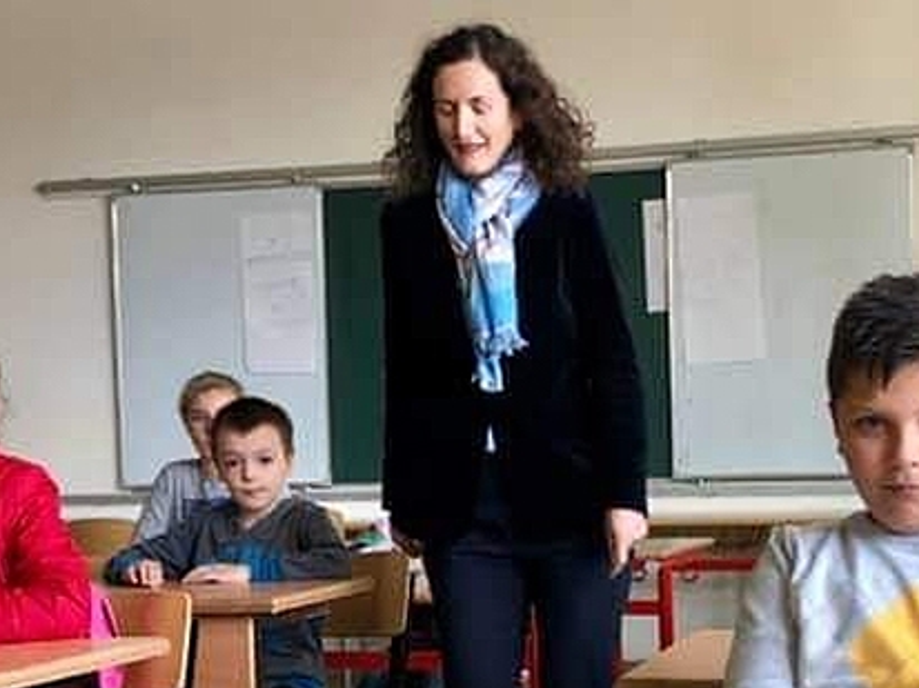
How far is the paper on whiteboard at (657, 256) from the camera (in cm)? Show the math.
Edge pixels: (654, 198), (659, 313)
Real size ≈ 38.6 cm
Apparent size = √((659 - 654)² + (313 - 198)²) = 115 px
Focal length ≈ 1790 px
Distance = focal length × real size / apparent size = 1790 × 38.6 / 115 = 600.8 cm
